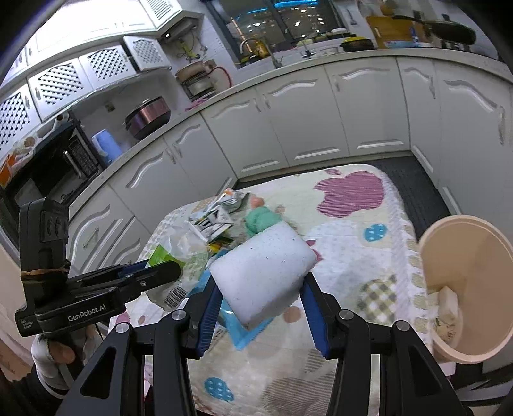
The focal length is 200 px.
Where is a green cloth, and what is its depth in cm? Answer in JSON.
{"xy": [261, 219], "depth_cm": 28.0}
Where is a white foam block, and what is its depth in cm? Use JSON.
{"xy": [263, 271], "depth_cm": 10.3}
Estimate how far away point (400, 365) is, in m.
0.04
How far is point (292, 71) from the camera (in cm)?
88.7
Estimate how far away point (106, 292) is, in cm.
10.2
